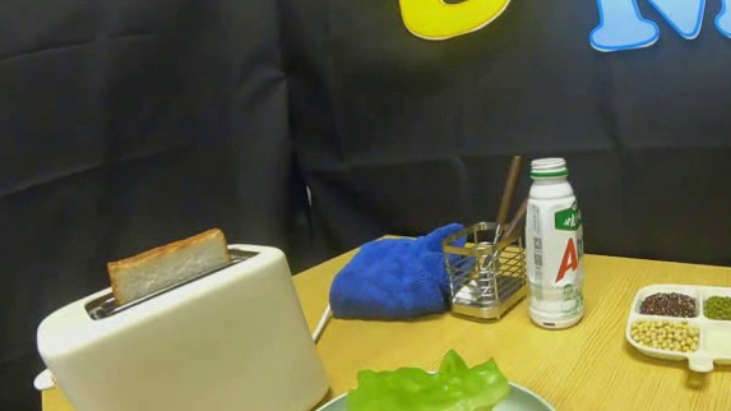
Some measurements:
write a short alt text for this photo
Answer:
a wooden table set with a toaster, a lettuce leaf on a plate, a blue cloth, a wire basket, a bottle and a divided dish against a black backdrop.
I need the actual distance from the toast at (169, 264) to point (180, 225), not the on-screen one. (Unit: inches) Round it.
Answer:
30 inches
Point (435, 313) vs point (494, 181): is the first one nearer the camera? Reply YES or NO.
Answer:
YES
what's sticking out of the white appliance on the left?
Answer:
a slice of bread is sticking up out of the slot of the toaster.
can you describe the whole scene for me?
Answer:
it's a light wooden table with a white toaster holding a slice of bread, and a green lettuce leaf on a pale green plate at the front. behind them are a bunched-up blue cloth, a metal wire basket with utensils and a white bottle with red and green print, with a white divided dish of beans and grains off to the right. a black cloth hangs behind it all, with parts of big yellow and blue letters at the top.
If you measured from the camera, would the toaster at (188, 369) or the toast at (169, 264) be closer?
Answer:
the toaster
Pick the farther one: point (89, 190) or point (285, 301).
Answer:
point (89, 190)
